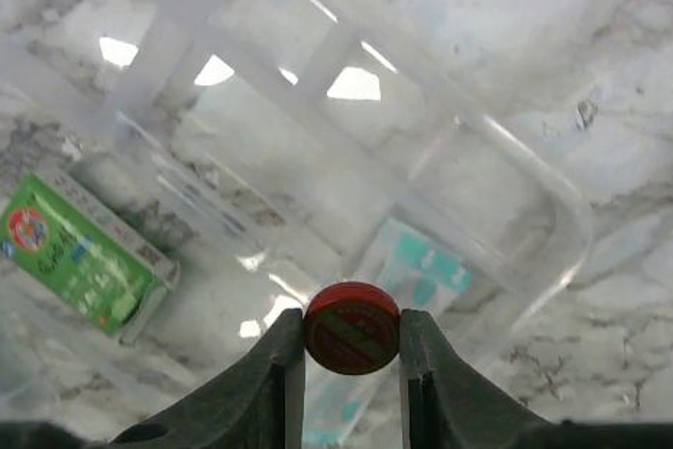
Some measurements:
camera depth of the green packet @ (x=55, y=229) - 7.7 inches
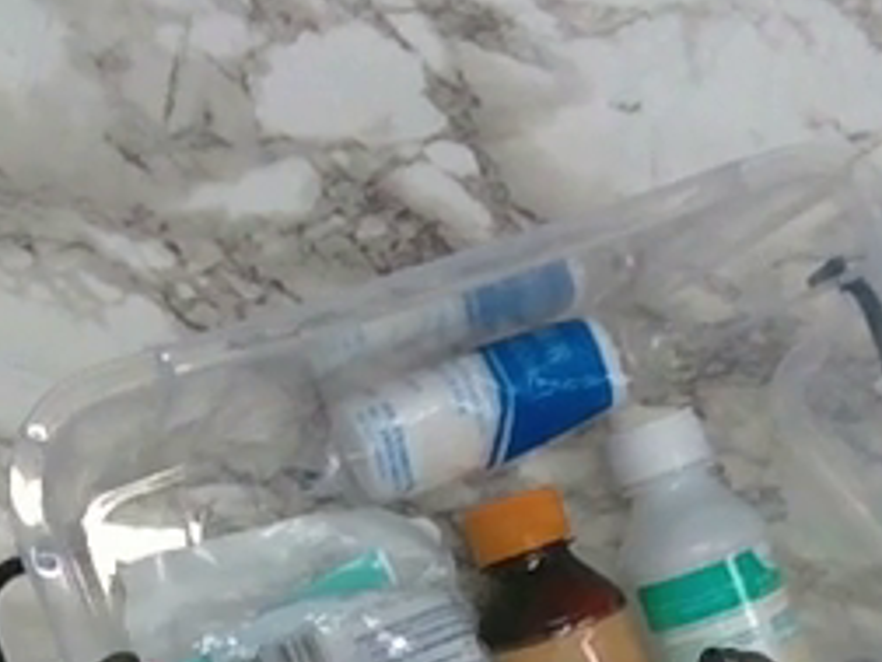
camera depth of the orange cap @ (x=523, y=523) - 15.1 inches
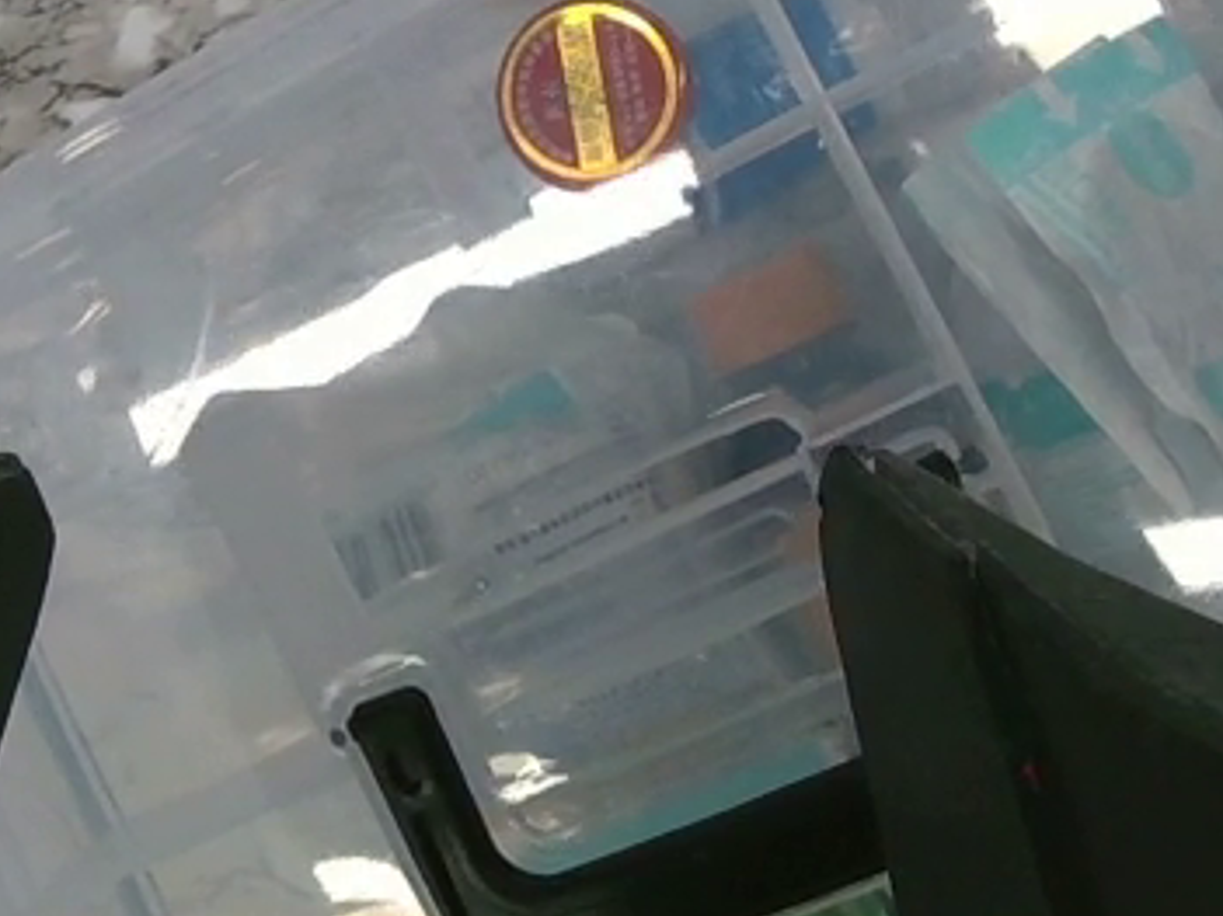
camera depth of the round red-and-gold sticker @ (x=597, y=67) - 6.4 inches
